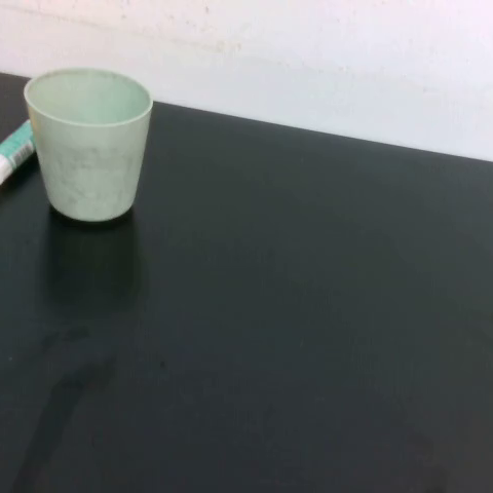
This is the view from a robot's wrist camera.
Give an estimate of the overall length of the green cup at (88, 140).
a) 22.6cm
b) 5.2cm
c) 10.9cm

c)

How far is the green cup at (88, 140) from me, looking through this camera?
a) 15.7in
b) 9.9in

a)

